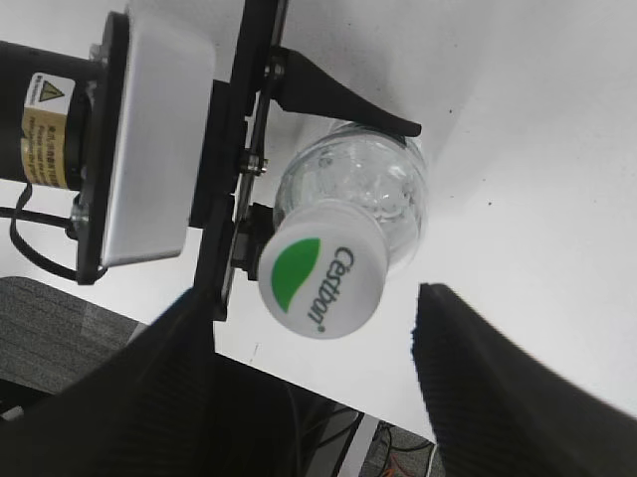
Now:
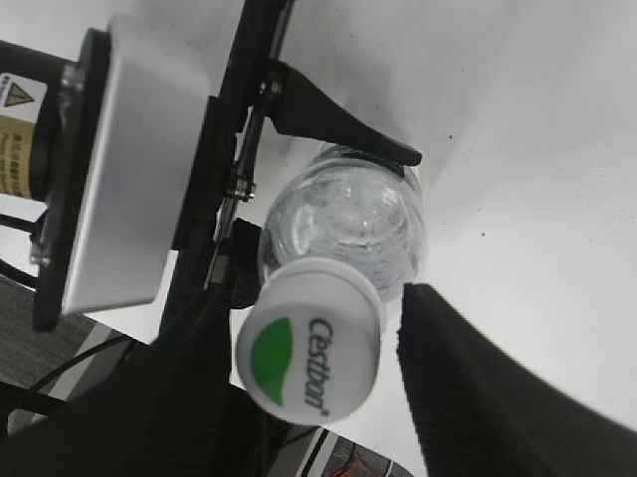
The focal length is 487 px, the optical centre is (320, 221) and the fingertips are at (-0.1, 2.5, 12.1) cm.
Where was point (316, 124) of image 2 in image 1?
[318, 101]
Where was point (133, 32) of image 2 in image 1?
[147, 11]
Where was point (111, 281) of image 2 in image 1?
[143, 234]
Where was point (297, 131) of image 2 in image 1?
[301, 109]
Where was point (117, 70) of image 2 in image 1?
[136, 41]
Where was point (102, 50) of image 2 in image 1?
[121, 29]
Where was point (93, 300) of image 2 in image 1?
[129, 251]
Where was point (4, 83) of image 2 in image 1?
[37, 82]
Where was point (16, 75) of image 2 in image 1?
[47, 74]
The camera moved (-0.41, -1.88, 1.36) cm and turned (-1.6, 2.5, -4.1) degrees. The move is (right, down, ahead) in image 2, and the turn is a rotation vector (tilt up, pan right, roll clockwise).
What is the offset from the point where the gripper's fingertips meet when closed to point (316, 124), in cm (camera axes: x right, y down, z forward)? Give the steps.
In image 1: (318, 101)
Lens distortion: small
With the camera's turn undone = (318, 101) rotated by (1.6, -2.5, 4.1) degrees = (306, 86)
Parallax in y = 86 − 124 = -38 px
Pixels from centre = 86 − 221 = -135 px
Depth = (focal length × move down − pixels from centre × move ahead) ÷ parallax = (487 × (-1.88) − (-135) × 1.36) ÷ (-38) = (-915.56 − (-183.6)) ÷ (-38) = -731.96 ÷ (-38) = 19.3 cm
Right of the camera = (x − centre x) × depth ÷ focal length = (316 − 320) × 19.3 ÷ 487 = -0.2 cm
Down from the camera = (y − centre y) × depth ÷ focal length = (124 − 221) × 19.3 ÷ 487 = -3.8 cm
Offset = (right, down, depth) − fingertips = (-0.2, -3.8, 19.3) − (-0.1, 2.5, 12.1) = (-0.1, -6.3, 7.2) cm
Is that point where the fingertips would close? no
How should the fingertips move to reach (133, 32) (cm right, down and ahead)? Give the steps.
In image 1: (147, 11)
Lens distortion: small
With the camera's turn undone = (147, 11) rotated by (1.6, -2.5, 4.1) degrees = (137, -22)
Parallax in y = -22 − 32 = -54 px
Pixels from centre = -22 − 221 = -243 px
Depth = (focal length × move down − pixels from centre × move ahead) ÷ parallax = (487 × (-1.88) − (-243) × 1.36) ÷ (-54) = (-915.56 − (-330.48)) ÷ (-54) = -585.08 ÷ (-54) = 10.8 cm
Right of the camera = (x − centre x) × depth ÷ focal length = (133 − 320) × 10.8 ÷ 487 = -4.1 cm
Down from the camera = (y − centre y) × depth ÷ focal length = (32 − 221) × 10.8 ÷ 487 = -4.2 cm
Offset = (right, down, depth) − fingertips = (-4.1, -4.2, 10.8) − (-0.1, 2.5, 12.1) = (-4.0, -6.7, -1.3) cm
Is that point where the fingertips would close? no
